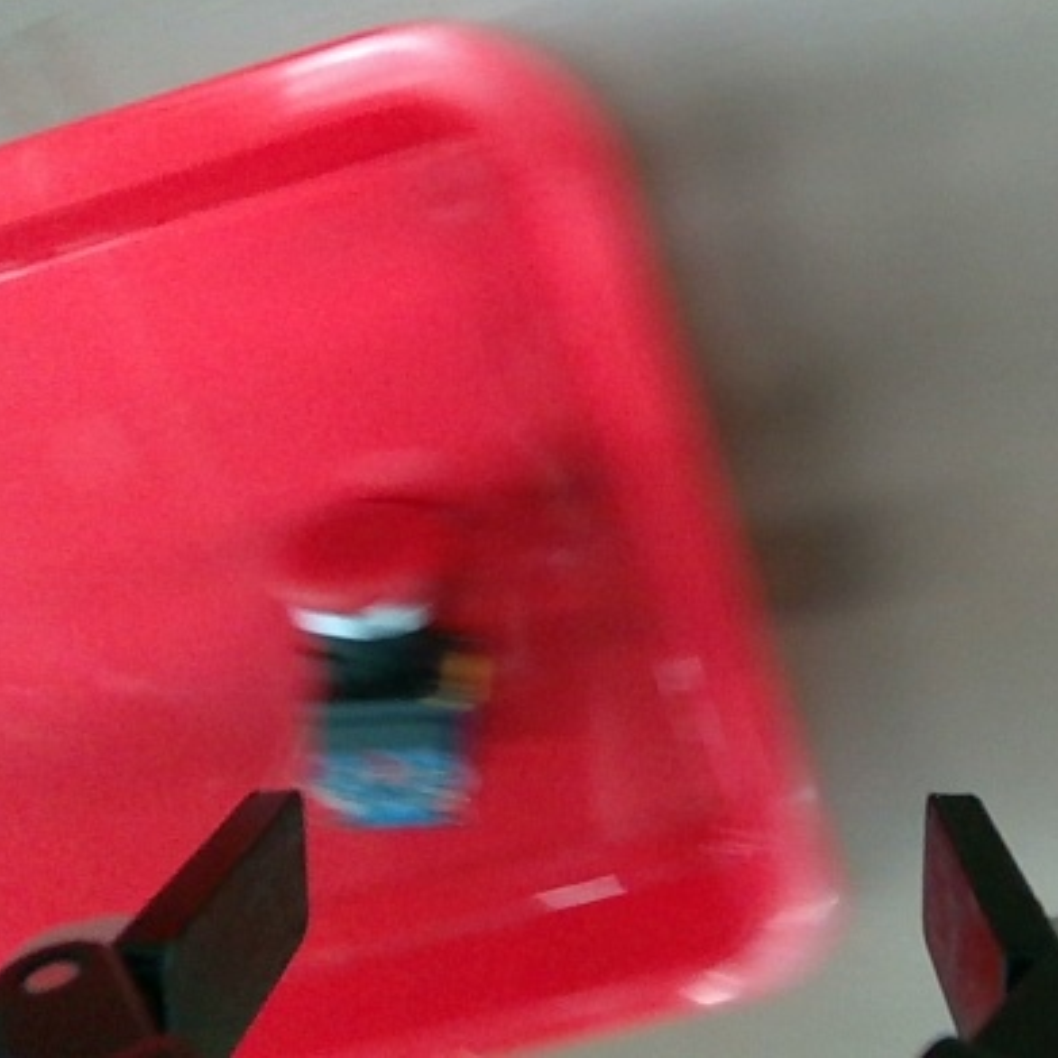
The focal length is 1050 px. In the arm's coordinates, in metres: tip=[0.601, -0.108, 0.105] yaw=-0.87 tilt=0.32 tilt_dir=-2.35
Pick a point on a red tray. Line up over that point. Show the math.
Red tray: pixel (125, 339)
Going straight down, the gripper lands at: (629, 493)
Offset right in the picture ~ -0.122 m
Offset up in the picture ~ 0.041 m
Picture right, in the arm's axes = (cos(yaw), sin(yaw)) = (cos(-0.87), sin(-0.87)) = (0.645, -0.764)
Picture up, in the arm's axes = (-sin(yaw), cos(yaw)) = (0.764, 0.645)
Move = offset right * picture right + offset up * picture up = -0.122 * (0.645, -0.764) + 0.041 * (0.764, 0.645) = (-0.047, 0.120) m
Goal = tip + move = (0.601, -0.108) + (-0.047, 0.120) = (0.554, 0.012) m
Length of the move = sqrt((-0.047)**2 + 0.120**2) = 0.129 m
Lined up before moving (within 0.02 m)? 0.129 >= 0.02, so no
